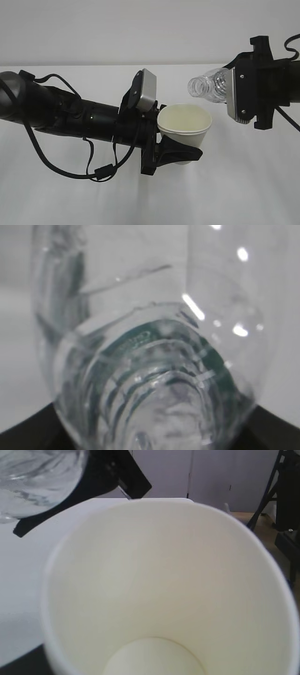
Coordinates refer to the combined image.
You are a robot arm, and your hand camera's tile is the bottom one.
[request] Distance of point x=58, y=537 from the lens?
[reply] Depth: 45.0cm.
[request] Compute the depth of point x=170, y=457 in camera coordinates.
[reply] About 143.1cm.
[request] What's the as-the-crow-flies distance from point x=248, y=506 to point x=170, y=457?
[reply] Roughly 75.0cm in a straight line.
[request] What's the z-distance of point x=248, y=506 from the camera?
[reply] Point x=248, y=506 sits about 176.9cm away.
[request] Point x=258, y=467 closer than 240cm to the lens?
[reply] yes
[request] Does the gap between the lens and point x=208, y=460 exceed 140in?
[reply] no
